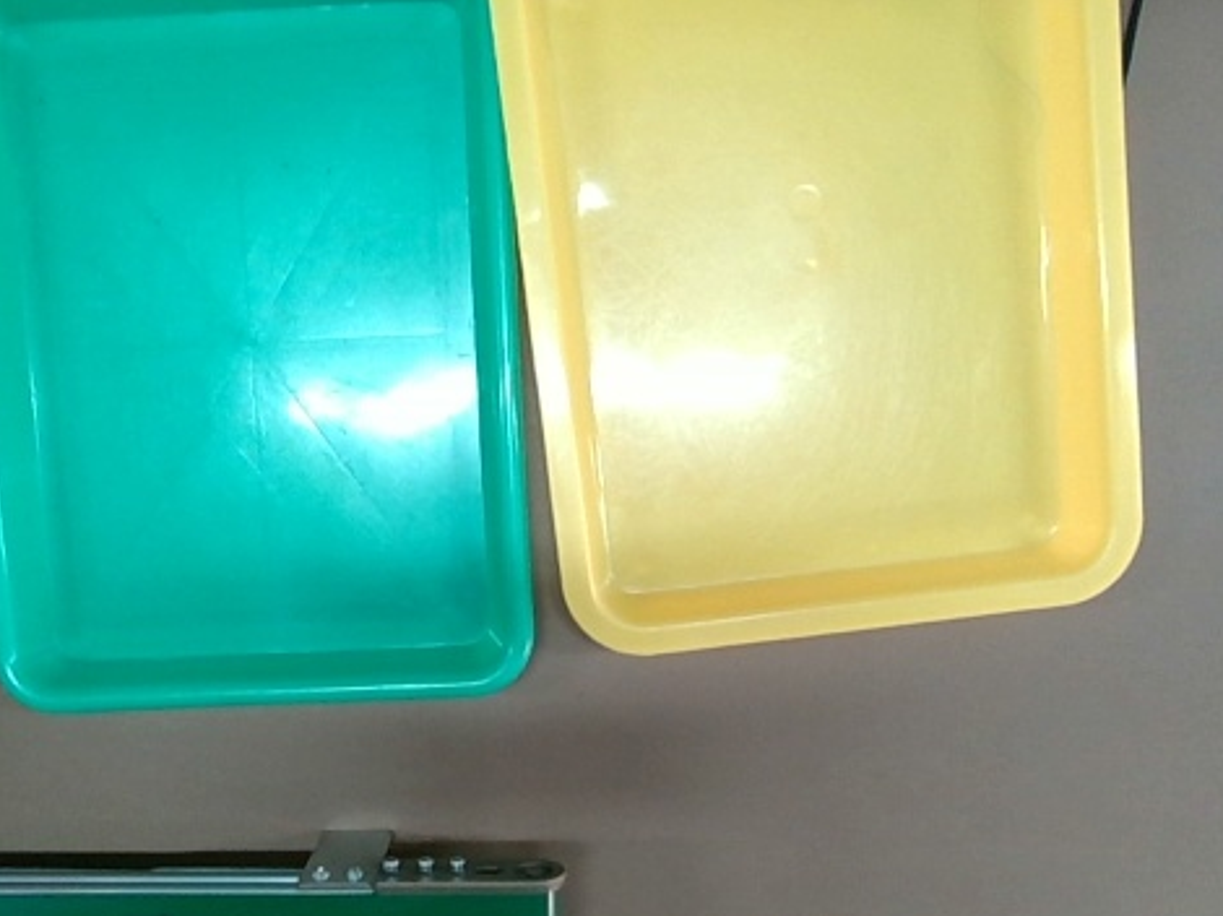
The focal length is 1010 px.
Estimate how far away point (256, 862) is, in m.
0.502
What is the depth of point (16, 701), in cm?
46.9
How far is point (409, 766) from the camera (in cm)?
49.6
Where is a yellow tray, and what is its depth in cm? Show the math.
Position in the image: (826, 191)
Endpoints: (529, 306), (1127, 278)
Span in the image = √((1127 - 529)² + (306 - 278)²) = 599 px
Real span ≈ 26.3 cm
Distance = focal length · real span / span in the image = 1010 · 26.3 / 599 = 44.3 cm
